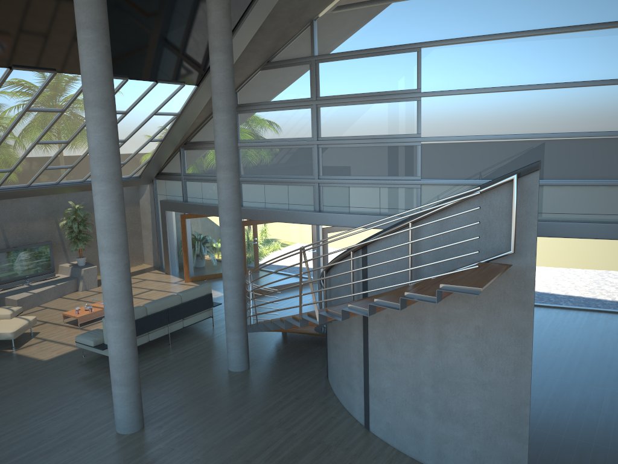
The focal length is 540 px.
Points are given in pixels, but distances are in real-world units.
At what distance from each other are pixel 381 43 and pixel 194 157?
21.0 ft

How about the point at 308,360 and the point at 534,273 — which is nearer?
the point at 534,273

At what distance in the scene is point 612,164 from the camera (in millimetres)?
9669

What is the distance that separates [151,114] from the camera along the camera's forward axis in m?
12.6

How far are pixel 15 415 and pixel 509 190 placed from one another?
759 cm

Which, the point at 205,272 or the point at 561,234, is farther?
the point at 205,272

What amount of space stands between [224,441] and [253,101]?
28.2 feet

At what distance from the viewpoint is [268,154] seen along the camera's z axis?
13.2 metres

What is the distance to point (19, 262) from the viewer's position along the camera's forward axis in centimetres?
1404

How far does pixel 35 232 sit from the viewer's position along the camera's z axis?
48.4 ft

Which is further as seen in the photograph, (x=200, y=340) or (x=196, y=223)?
(x=196, y=223)

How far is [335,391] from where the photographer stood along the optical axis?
27.2ft

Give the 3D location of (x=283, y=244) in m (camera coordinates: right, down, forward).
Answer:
(-0.68, 0.33, 14.17)

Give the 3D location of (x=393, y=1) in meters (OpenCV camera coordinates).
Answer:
(1.72, -4.67, 10.84)

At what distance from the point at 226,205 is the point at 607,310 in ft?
28.6

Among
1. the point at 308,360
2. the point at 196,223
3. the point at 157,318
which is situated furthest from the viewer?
the point at 196,223

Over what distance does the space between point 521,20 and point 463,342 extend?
6891mm

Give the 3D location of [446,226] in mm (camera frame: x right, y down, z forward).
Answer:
(1487, -62, 5796)

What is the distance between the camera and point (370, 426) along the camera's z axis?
722 cm

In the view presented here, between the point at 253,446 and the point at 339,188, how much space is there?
21.6 ft

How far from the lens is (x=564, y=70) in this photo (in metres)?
9.71

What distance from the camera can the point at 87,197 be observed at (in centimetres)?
1603

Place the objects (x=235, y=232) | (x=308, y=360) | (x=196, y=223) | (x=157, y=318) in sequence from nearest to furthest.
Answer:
(x=235, y=232) < (x=308, y=360) < (x=157, y=318) < (x=196, y=223)
